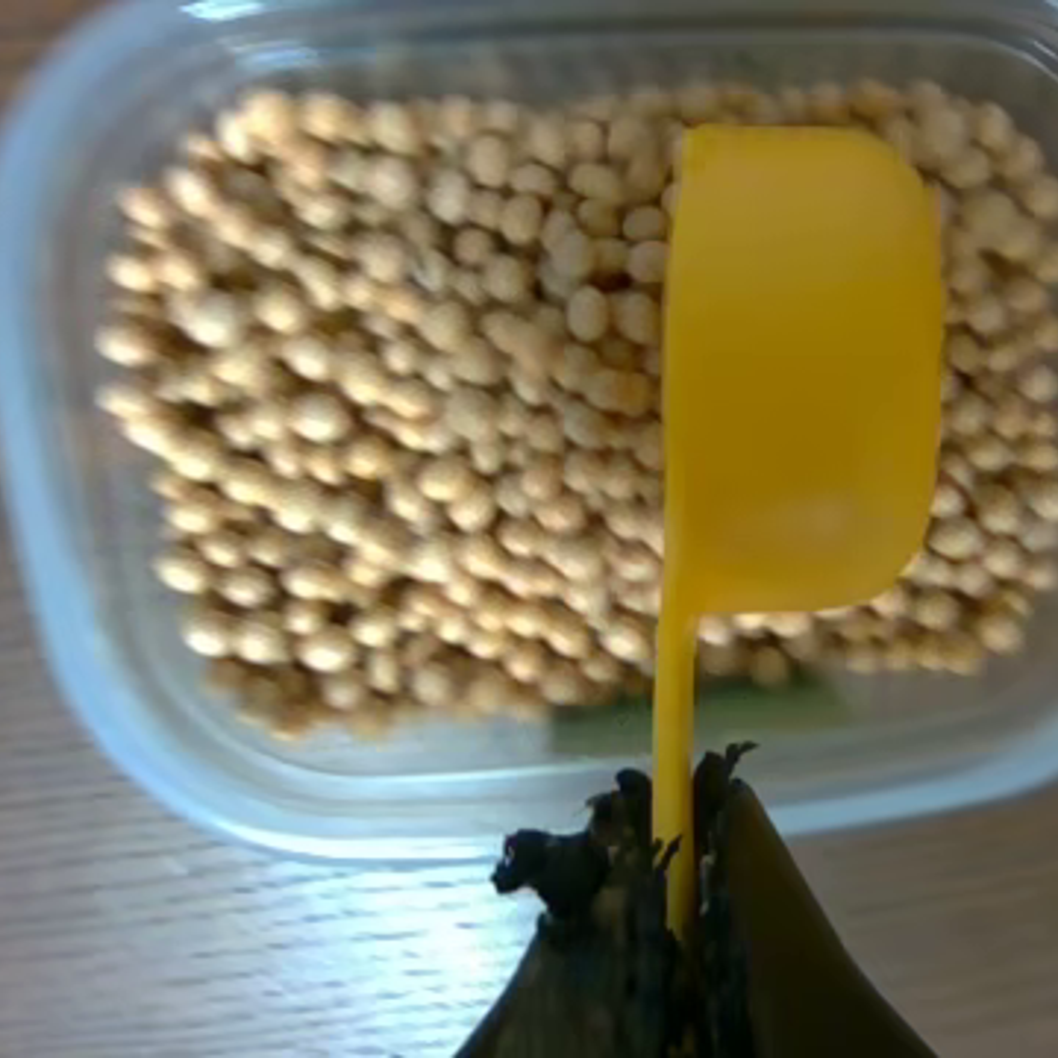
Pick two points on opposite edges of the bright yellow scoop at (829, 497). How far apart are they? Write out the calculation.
Real size ≈ 3.0 cm
Edges: (669, 494), (927, 500)
Apparent size = √((927 - 669)² + (500 - 494)²) = 258 px
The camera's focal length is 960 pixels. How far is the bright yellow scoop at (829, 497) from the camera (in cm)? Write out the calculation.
Depth = focal length × real size / apparent size = 960 × 3.0 / 258 = 11.2 cm
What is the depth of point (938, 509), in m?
0.156
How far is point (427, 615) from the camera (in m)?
0.141
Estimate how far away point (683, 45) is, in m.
0.132
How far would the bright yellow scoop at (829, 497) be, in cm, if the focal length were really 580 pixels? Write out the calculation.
Depth = focal length × real size / apparent size = 580 × 3.0 / 258 = 6.7 cm
